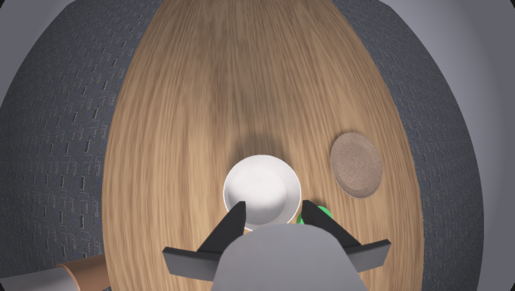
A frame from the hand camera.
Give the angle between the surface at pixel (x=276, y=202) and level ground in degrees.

0

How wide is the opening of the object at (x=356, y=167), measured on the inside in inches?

5

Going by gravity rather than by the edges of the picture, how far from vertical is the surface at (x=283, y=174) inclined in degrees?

7

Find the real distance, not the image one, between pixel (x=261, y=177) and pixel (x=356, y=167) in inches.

8

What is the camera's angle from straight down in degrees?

21

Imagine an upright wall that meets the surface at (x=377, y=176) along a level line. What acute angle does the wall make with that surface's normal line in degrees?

28

